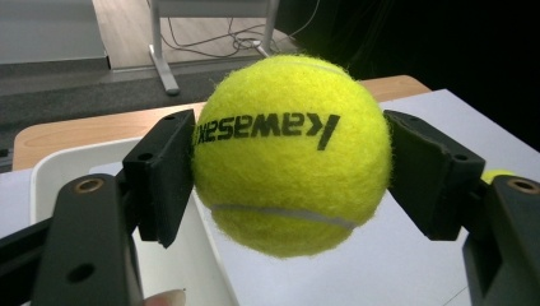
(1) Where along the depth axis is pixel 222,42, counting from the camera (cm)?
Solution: I'd estimate 217.8 centimeters.
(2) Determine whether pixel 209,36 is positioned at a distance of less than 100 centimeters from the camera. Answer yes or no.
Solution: no
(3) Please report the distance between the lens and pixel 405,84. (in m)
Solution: Close to 0.678 meters.
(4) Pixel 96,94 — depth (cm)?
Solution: It's 144.9 centimeters away.
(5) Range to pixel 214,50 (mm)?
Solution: Approximately 2061 millimeters.
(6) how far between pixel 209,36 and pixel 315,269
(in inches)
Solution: Around 89.1 inches, point to point.
